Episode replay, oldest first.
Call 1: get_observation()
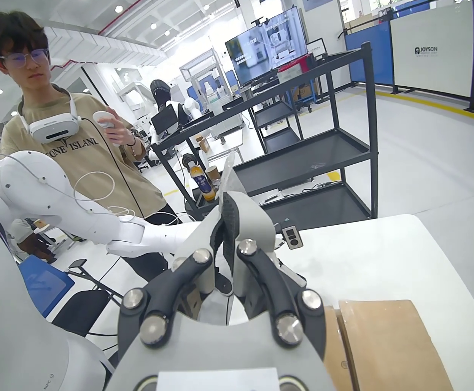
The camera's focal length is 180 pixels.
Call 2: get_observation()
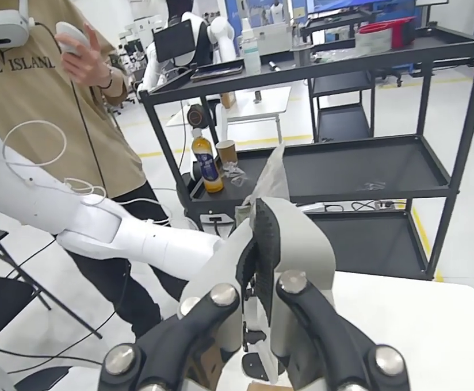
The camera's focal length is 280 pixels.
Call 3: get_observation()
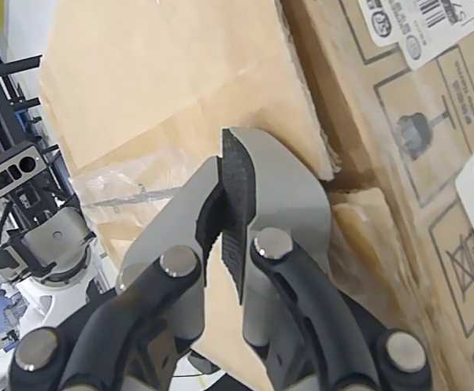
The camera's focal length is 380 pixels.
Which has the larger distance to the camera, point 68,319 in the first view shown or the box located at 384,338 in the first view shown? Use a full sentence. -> Of point 68,319 in the first view shown and the box located at 384,338 in the first view shown, the more remote from the camera is point 68,319 in the first view shown.
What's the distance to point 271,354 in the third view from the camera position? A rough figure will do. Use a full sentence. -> In camera coordinates, point 271,354 in the third view has a depth of 9 cm.
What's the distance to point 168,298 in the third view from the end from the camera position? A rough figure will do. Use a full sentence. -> The camera depth at point 168,298 in the third view from the end is 6 cm.
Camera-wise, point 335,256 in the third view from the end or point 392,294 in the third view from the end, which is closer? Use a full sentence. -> When point 335,256 in the third view from the end and point 392,294 in the third view from the end are compared by distance to the camera, the closer is point 392,294 in the third view from the end.
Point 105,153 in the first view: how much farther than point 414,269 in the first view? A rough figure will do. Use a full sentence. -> The front-to-back separation from point 414,269 in the first view back to point 105,153 in the first view is 27 cm.
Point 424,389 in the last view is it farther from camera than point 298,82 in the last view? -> No
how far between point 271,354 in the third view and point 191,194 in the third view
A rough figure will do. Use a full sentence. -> The vector from point 271,354 in the third view to point 191,194 in the third view has a length of 4 cm.
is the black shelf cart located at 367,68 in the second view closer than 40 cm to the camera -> No
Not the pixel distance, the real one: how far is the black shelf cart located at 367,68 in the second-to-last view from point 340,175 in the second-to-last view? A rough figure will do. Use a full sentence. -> The real-world distance between the black shelf cart located at 367,68 in the second-to-last view and point 340,175 in the second-to-last view is approximately 32 cm.
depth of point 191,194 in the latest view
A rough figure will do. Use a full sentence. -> The estimated depth of point 191,194 in the latest view from the camera is 11 cm.
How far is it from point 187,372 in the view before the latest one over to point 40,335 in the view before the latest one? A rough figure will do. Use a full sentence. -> The segment joining point 187,372 in the view before the latest one and point 40,335 in the view before the latest one has a length of 179 cm.
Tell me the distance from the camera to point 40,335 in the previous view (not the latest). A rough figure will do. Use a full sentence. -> Point 40,335 in the previous view (not the latest) lies at roughly 141 cm from the camera.
